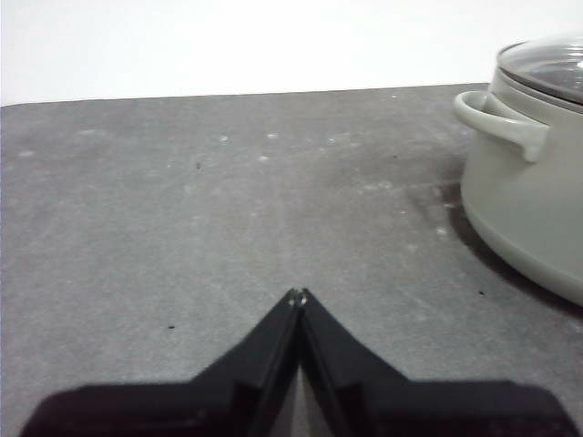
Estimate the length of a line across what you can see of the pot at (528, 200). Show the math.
Physical size ≈ 18.0 cm
Opposite edges: (518, 43), (518, 270)
Apparent size = 270 − 43 = 227 px
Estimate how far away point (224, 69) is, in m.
0.704
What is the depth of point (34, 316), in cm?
28.0
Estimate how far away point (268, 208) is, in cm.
39.9
